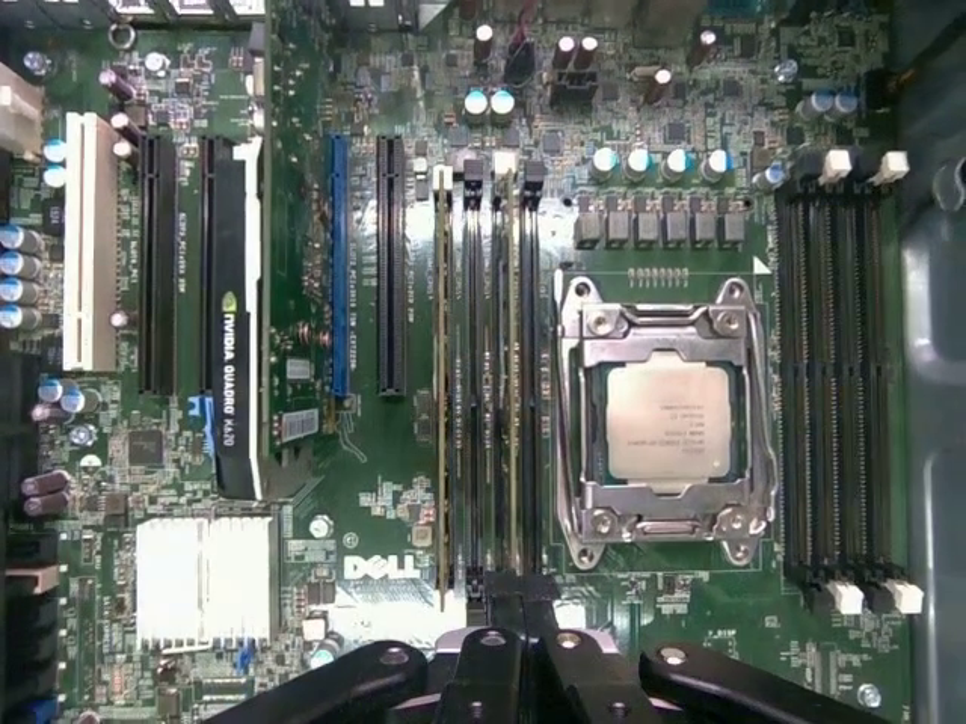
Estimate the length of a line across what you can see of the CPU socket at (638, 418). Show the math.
True span ≈ 7.5 cm
Opposite edges: (556, 421), (769, 415)
Span in the image = √((769 - 556)² + (421 - 415)²) = 213 px
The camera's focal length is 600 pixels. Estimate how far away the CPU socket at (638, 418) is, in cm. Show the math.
Depth = focal length × true span / span in the image = 600 × 7.5 / 213 = 21.1 cm
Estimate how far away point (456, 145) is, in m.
0.21
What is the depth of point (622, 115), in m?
0.22
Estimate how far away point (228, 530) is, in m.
0.20
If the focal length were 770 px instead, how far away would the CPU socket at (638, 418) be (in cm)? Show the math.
Depth = focal length × true span / span in the image = 770 × 7.5 / 213 = 27.1 cm
